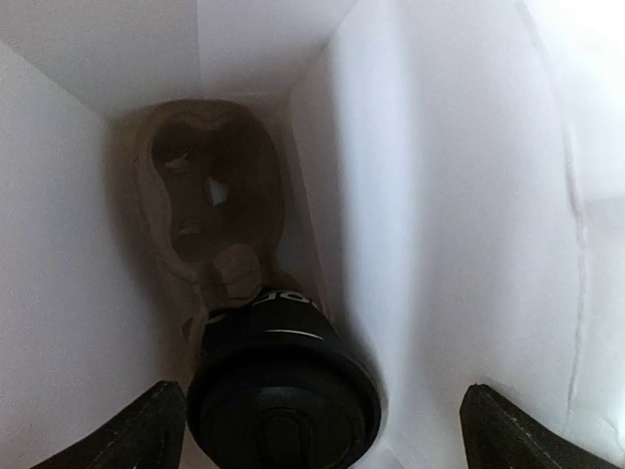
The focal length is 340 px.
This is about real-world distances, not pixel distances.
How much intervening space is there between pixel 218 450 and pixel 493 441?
0.10m

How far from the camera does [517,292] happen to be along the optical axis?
7.2 centimetres

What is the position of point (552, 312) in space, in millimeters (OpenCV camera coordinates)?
(56, 18, 65)

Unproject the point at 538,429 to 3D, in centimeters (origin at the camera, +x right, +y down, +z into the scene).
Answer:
(5.4, 4.7, 6.0)

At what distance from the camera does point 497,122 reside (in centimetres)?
7.2

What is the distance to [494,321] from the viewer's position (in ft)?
0.27

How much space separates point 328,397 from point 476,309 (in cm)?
6.4

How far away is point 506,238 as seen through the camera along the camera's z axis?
7.3 cm

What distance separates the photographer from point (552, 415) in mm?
63

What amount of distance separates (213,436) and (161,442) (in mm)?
38

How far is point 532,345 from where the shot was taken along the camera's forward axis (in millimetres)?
69

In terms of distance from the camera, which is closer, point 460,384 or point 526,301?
point 526,301

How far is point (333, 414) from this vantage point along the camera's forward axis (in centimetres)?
11.7

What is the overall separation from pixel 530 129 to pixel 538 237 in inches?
0.96

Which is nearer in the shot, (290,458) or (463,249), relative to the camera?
(463,249)

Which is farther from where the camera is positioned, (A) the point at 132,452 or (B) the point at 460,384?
(B) the point at 460,384

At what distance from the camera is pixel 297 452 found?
11.4cm
